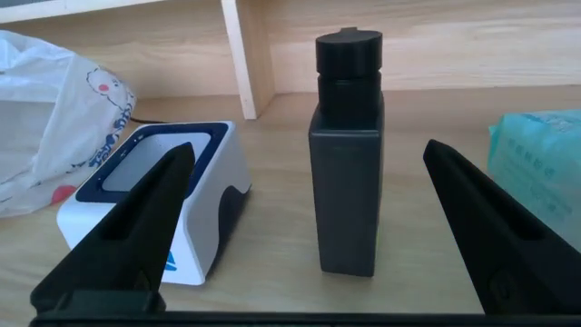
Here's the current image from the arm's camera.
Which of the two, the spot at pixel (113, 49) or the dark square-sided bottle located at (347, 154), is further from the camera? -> The spot at pixel (113, 49).
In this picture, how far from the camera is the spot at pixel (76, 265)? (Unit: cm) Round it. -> 7 centimeters.
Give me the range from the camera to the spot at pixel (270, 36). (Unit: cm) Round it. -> 44 centimeters.
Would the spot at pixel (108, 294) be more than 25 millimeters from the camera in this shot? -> Yes.
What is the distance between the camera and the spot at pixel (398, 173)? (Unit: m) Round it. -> 0.29 meters.
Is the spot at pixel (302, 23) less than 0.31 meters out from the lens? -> No.
